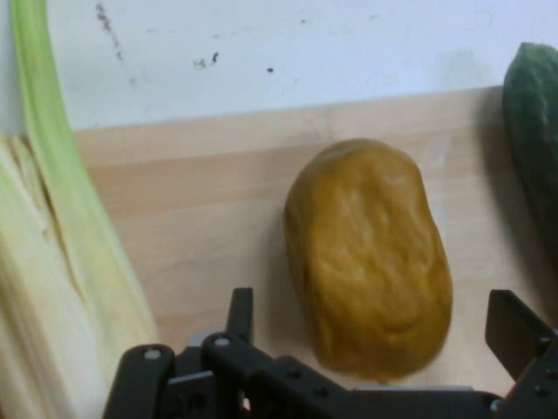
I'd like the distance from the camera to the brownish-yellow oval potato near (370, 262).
Approx. 8.1 inches.
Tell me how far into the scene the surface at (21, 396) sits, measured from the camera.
Approx. 7.5 inches.
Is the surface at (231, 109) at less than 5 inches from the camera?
No.
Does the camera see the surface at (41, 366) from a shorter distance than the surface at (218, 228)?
Yes.
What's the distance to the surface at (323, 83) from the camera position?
Approx. 11.8 inches.
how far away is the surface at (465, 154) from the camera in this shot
Approx. 11.0 inches.
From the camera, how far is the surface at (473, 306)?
Approx. 9.9 inches.
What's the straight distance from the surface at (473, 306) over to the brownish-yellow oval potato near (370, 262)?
Approx. 3.0 inches.
